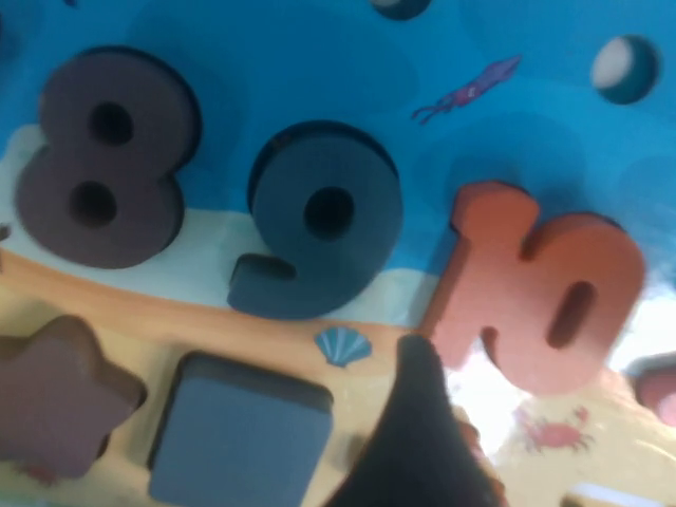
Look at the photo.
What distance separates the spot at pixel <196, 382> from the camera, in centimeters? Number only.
13.3
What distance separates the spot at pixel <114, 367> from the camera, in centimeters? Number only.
13.7
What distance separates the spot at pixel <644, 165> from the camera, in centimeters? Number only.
12.9
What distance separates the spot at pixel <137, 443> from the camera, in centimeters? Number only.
14.5
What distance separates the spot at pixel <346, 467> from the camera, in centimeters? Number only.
15.0
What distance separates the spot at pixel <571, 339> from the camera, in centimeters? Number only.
13.5
